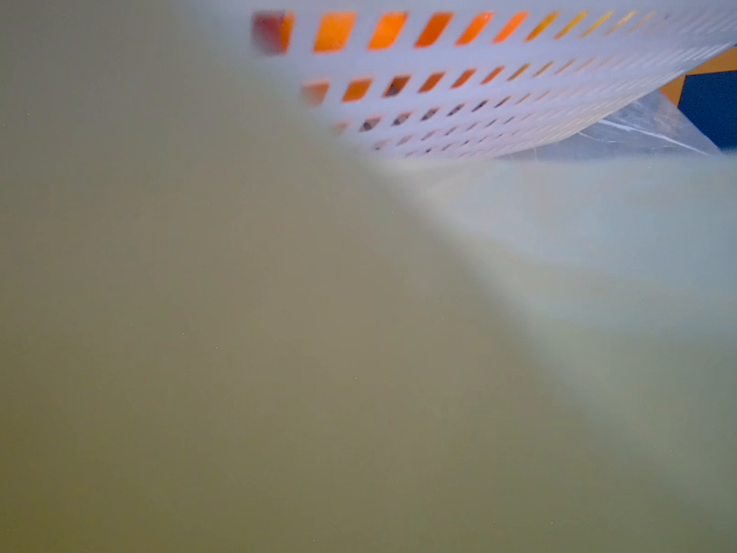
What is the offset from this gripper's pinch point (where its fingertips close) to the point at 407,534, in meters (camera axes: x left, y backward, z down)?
(-0.024, -0.015, 0.033)

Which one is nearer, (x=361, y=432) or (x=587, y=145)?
(x=361, y=432)

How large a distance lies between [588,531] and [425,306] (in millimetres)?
100

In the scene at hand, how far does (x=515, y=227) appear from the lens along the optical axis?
179 mm

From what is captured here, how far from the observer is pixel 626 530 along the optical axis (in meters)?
0.14

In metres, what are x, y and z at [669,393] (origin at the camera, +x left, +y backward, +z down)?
(-0.148, -0.173, 0.054)

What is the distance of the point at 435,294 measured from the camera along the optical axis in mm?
148

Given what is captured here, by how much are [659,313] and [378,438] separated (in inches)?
6.97

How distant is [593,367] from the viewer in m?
0.16

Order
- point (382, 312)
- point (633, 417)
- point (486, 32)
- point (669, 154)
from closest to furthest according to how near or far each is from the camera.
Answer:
1. point (486, 32)
2. point (382, 312)
3. point (633, 417)
4. point (669, 154)

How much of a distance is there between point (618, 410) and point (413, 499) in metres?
0.11

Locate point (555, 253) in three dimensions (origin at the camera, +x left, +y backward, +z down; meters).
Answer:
(-0.101, -0.182, -0.012)

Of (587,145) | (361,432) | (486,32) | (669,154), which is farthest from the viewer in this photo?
(669,154)

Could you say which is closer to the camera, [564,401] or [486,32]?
[486,32]

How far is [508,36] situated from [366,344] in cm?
10.5

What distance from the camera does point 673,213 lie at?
0.23 metres

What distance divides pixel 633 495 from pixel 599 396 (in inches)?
1.44

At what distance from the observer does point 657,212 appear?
9.02 inches

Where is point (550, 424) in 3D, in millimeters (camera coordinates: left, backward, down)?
(-77, -144, 59)

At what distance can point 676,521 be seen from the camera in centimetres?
14.7

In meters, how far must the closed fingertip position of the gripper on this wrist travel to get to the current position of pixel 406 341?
0.05

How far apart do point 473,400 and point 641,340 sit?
0.358 ft

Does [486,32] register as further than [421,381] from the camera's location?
No

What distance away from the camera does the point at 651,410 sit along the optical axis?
6.50 inches

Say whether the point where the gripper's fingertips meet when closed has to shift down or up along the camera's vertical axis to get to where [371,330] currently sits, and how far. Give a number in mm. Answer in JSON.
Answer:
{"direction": "up", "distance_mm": 28}

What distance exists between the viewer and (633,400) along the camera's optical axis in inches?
6.44
